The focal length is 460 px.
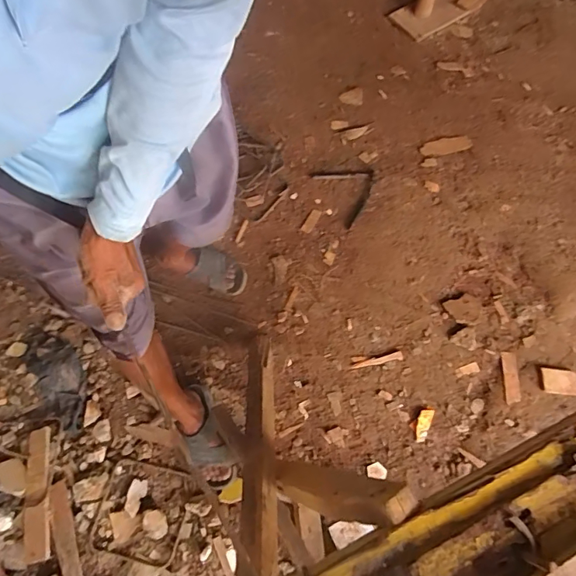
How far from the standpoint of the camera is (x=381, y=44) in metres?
1.711

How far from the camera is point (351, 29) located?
5.698ft

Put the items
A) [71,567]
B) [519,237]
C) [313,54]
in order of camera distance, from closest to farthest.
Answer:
[71,567], [519,237], [313,54]

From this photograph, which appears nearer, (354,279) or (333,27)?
(354,279)

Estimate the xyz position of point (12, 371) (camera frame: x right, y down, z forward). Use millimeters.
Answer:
(-766, 232, 1300)

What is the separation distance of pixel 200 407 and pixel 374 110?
1132 mm

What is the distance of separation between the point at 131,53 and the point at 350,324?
994 mm

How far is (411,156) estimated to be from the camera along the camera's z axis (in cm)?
147.6

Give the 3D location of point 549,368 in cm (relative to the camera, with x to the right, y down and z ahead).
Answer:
(70.5, 21.6, 120.9)

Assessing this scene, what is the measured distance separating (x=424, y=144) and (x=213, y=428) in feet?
3.614

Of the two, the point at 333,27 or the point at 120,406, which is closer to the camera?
the point at 120,406

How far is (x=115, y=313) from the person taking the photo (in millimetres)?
523

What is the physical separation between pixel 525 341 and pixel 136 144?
1166 mm

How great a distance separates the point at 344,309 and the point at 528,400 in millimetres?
546

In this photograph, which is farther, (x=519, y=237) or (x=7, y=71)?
(x=519, y=237)

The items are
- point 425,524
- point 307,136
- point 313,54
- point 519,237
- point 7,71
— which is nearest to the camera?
point 7,71

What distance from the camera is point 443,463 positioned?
3.846ft

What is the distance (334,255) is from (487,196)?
1.711 ft

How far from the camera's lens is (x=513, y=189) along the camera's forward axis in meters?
1.398

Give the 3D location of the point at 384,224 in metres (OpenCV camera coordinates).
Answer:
(0.298, -0.195, 1.387)

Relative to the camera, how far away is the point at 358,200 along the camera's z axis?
1408 millimetres

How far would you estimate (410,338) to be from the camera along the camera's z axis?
4.199ft

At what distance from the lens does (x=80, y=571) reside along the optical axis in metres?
1.099
